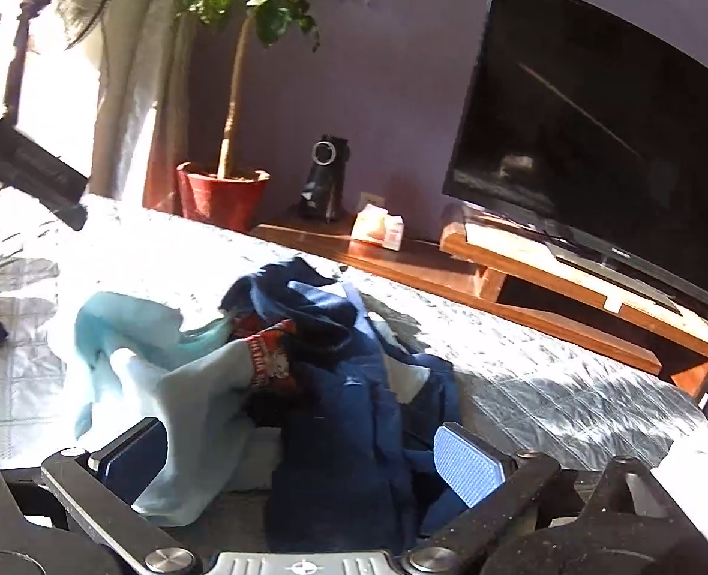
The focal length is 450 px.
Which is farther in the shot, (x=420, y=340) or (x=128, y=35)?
(x=128, y=35)

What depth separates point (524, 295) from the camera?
3.634 ft

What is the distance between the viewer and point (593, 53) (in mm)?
917

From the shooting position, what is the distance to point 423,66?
4.011 ft

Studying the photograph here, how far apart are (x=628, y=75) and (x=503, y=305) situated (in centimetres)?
71.7

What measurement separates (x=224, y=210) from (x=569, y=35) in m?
1.026

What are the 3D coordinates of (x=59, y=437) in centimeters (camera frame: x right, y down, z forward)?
(-20.2, 10.1, 24.7)

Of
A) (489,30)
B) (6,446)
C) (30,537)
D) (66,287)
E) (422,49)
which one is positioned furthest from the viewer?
(422,49)

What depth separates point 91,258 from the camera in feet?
1.629

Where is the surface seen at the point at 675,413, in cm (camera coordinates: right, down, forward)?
(47.9, 16.8, 51.3)

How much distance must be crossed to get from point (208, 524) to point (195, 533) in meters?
0.011

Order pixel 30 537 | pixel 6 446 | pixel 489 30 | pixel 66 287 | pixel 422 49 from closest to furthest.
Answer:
pixel 30 537 → pixel 6 446 → pixel 66 287 → pixel 489 30 → pixel 422 49

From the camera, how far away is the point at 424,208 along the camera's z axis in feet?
4.596

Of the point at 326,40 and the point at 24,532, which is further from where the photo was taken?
the point at 326,40

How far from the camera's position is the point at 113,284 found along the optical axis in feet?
1.485

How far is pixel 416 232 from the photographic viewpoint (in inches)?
55.31

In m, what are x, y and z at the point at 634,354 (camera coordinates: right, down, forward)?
(0.764, 0.161, 1.029)

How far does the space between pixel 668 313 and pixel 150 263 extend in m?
1.226

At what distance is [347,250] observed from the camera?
3.752 feet

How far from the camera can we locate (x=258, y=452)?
0.265 meters

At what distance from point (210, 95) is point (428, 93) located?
663mm

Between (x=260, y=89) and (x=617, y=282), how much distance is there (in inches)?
46.50

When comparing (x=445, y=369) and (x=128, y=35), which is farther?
(x=128, y=35)
